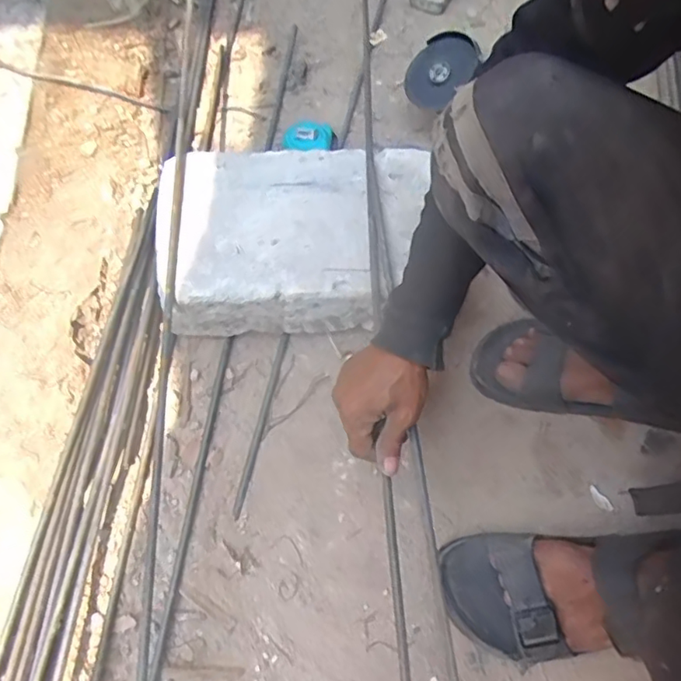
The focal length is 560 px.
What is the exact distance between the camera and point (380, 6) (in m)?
0.93

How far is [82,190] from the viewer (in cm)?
74.8

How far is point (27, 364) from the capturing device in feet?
2.02

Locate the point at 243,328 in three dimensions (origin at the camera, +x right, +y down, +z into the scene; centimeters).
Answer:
(-11.2, -1.4, 65.1)

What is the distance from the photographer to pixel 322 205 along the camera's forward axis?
0.64m

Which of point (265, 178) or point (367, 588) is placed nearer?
point (367, 588)

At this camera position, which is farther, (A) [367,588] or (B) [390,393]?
(A) [367,588]

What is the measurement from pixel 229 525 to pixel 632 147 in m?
0.49

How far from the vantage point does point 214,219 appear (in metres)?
0.61

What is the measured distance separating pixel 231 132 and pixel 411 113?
0.881 ft

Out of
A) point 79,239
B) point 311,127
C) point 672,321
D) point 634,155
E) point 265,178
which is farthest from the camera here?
point 311,127

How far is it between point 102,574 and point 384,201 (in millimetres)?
488

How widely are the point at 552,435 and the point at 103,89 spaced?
2.531ft

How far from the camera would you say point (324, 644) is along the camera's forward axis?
54.3 cm

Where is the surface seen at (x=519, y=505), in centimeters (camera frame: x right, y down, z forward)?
(18.9, 17.5, 59.3)

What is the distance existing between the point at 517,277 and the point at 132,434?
0.45 metres

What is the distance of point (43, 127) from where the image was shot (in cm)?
78.3

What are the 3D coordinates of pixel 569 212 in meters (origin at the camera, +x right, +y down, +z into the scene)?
(0.139, -0.078, 0.340)

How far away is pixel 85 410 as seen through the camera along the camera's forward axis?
60.0 centimetres

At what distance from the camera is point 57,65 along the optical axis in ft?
2.70

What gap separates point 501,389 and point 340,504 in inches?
8.55

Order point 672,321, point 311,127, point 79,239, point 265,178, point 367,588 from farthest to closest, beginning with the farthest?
point 311,127, point 79,239, point 265,178, point 367,588, point 672,321

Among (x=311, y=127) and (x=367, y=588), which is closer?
(x=367, y=588)
